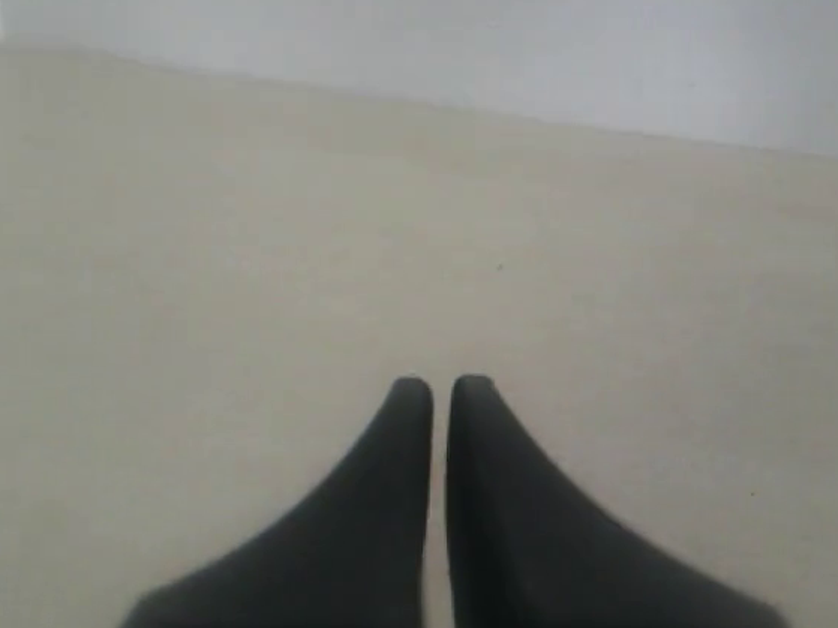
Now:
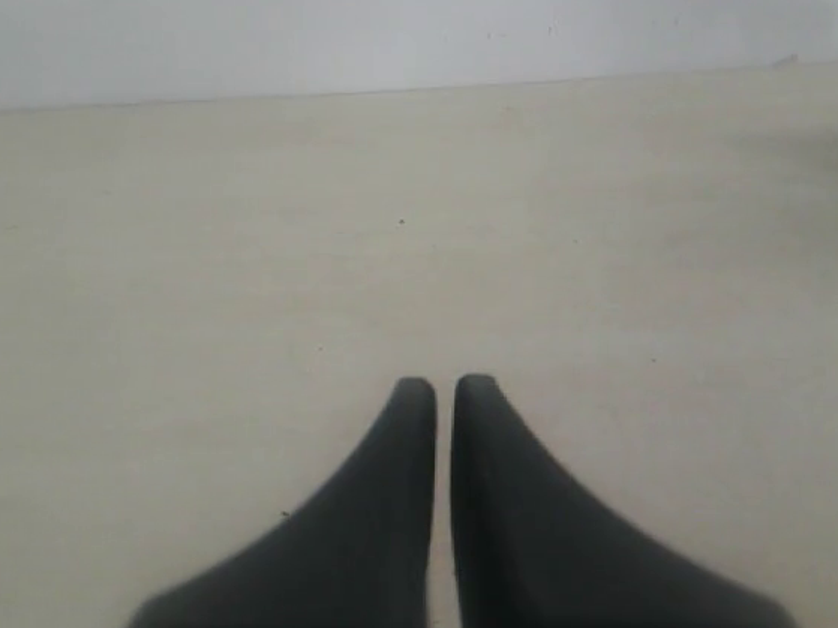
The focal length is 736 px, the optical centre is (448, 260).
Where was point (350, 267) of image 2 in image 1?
[446, 303]
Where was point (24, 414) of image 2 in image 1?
[101, 398]
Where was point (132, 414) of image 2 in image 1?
[207, 421]
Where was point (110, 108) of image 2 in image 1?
[230, 82]
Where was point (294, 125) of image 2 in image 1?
[408, 134]
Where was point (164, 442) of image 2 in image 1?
[234, 461]
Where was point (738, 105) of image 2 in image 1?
out of view
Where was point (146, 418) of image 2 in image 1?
[220, 430]
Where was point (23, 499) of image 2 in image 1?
[86, 494]
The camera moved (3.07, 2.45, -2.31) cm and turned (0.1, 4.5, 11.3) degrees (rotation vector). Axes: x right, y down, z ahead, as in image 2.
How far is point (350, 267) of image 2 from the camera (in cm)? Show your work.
In image 1: (446, 303)
Lens distortion: small
Without the rotation = (446, 303) rotated by (-0.1, -4.5, -11.3) degrees = (397, 310)
Disparity in x = 397 - 350 = 47 px
Pixels from centre = 397 - 448 = -51 px
Depth = (focal length * move right - pixels from centre * move ahead) / disparity = (736 * 3.07 - (-51) * (-2.31)) / 47 = (2259.52 - 117.81) / 47 = 2141.71 / 47 = 45.6 cm
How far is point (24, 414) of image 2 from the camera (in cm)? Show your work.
In image 1: (101, 398)
Lens distortion: small
Without the rotation = (101, 398) rotated by (-0.1, -4.5, -11.3) degrees = (64, 479)
Disparity in y = 479 - 414 = 65 px
Pixels from centre = 479 - 260 = 219 px
Depth = (focal length * move down - pixels from centre * move ahead) / disparity = (736 * 2.45 - 219 * (-2.31)) / 65 = (1803.2 - (-505.89)) / 65 = 2309.09 / 65 = 35.5 cm
